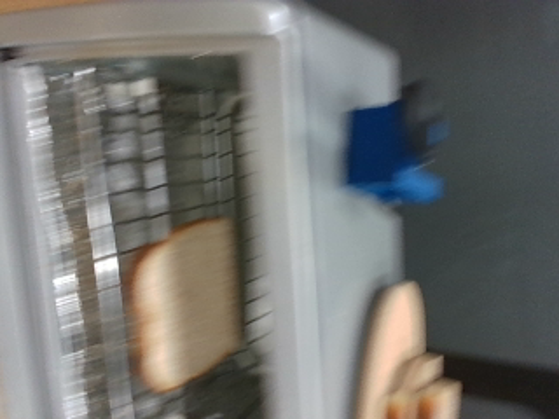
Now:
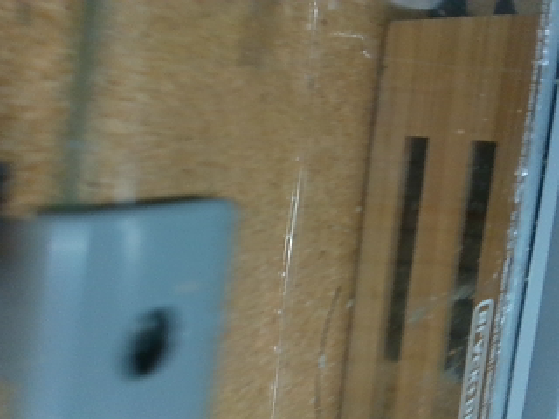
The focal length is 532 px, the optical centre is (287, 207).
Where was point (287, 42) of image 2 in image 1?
out of view
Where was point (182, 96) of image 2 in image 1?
out of view
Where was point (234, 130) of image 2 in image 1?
out of view
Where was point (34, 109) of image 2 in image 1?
out of view
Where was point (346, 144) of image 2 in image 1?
out of view
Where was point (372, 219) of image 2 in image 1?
out of view
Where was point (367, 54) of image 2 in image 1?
out of view
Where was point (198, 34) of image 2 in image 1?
out of view
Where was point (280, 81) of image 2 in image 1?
out of view
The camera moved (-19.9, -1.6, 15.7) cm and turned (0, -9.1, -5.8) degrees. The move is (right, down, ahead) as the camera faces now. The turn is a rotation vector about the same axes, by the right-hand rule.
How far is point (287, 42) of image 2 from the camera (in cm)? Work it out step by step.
Match in image 1: out of view, so can't triangulate
Depth ≈ 16.6 cm
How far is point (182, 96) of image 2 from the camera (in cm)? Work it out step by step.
Match in image 1: out of view, so can't triangulate
Depth ≈ 13.5 cm
